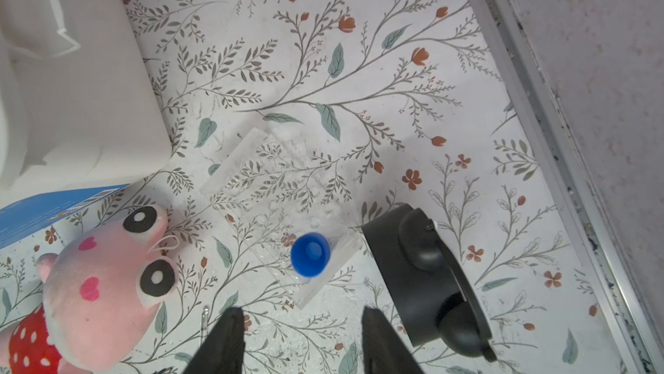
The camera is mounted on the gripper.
camera depth of the alarm clock at column 425, row 280 (m) ... 0.180
sideways move to the alarm clock at column 425, row 280 (m) ... right 0.078
